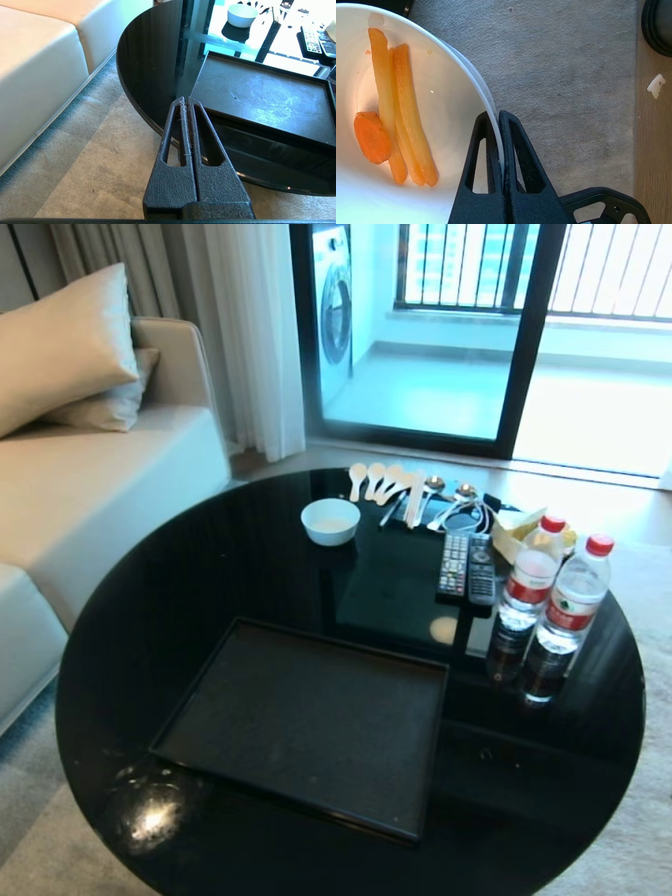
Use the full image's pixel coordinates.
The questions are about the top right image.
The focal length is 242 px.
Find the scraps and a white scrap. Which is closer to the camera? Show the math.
Scraps: at (397, 114), depth ≈ 13.2 cm
White scrap: at (656, 86), depth ≈ 69.5 cm
Comparison: 13.2 < 69.5
Closer to the camera: scraps
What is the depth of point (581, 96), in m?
0.716
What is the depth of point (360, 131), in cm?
13.9
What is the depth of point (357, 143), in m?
0.152
